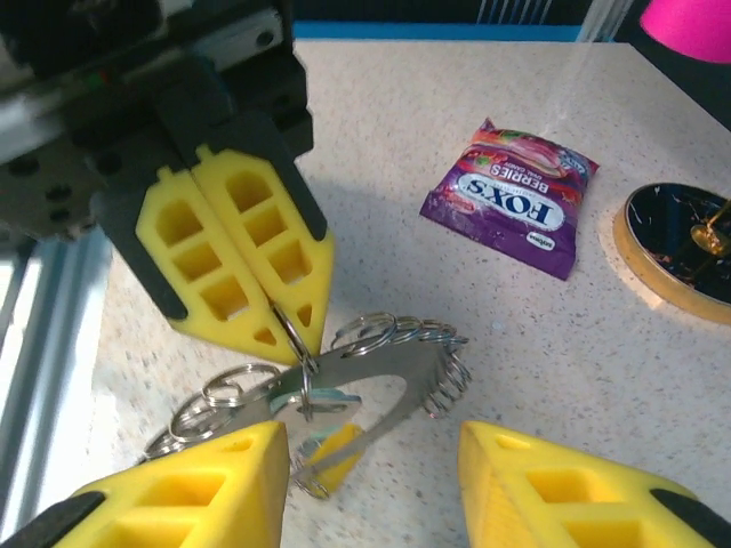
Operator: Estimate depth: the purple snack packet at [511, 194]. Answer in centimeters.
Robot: 39.6 cm.
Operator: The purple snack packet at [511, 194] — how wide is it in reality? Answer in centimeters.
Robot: About 11.8 cm across.
